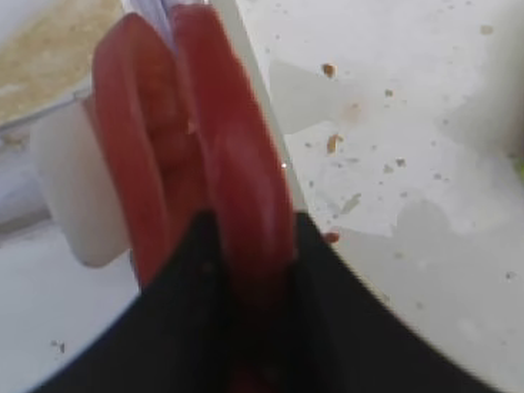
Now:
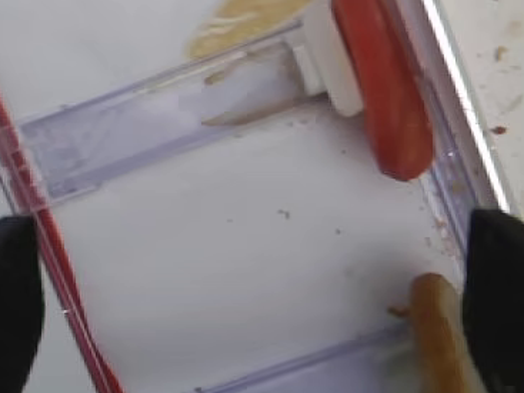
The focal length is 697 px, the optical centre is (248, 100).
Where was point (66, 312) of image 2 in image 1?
out of view
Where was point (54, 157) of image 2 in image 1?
out of view
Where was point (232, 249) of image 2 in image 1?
out of view
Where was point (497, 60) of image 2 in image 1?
[330, 151]
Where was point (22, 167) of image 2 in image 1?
out of view
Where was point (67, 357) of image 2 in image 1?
out of view
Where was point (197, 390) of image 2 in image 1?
out of view
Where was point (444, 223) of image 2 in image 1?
hidden
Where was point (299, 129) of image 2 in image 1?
hidden
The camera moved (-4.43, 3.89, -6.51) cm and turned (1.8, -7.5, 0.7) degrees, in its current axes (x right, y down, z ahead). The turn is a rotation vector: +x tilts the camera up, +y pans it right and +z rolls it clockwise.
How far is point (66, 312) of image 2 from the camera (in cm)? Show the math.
Match in image 1: out of view, so can't triangulate
Depth: about 30.6 cm
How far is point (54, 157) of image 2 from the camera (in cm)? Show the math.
Match in image 1: out of view, so can't triangulate
Depth: about 29.9 cm
